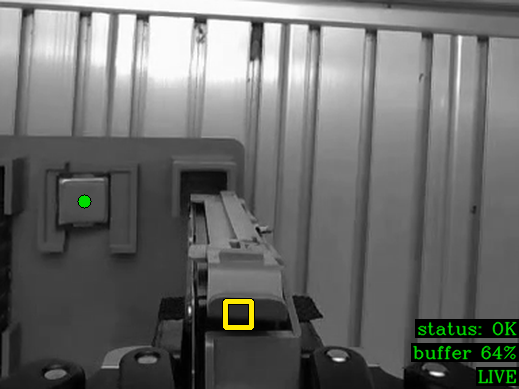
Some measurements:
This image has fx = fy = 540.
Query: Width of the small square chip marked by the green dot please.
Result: 1.3 inches
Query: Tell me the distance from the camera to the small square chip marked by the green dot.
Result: 13.9 inches
